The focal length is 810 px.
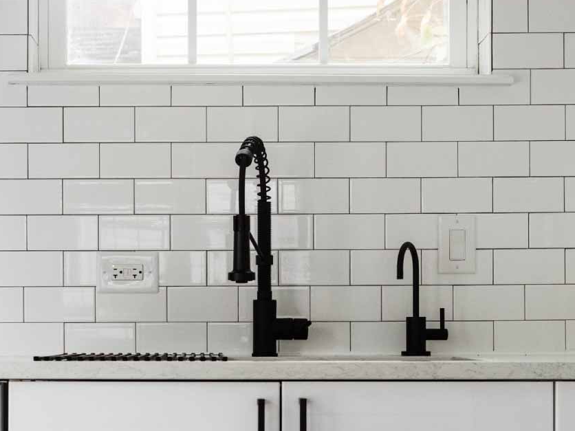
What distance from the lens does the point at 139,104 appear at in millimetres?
2191

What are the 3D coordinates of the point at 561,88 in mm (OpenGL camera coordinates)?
(734, 340, -2179)

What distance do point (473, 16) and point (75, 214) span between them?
1.22m

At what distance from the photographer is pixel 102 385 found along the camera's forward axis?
1600mm

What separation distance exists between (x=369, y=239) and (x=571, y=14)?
2.67ft

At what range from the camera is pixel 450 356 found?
212cm

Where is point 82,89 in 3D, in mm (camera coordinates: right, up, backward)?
(-547, 336, -2193)

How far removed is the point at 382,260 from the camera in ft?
7.11

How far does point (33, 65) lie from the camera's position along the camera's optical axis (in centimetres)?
222

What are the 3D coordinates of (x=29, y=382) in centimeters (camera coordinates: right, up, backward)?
(-51, -33, -161)

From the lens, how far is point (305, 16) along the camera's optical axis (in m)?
2.33

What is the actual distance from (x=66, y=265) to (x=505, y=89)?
1.26m

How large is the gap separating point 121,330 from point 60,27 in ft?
2.86

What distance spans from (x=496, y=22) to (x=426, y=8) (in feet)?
0.76

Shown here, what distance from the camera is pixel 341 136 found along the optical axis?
86.0 inches

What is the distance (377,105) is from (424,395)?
882 millimetres

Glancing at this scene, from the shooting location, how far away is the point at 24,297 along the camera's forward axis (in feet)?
7.09

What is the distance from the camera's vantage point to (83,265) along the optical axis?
2.17 m
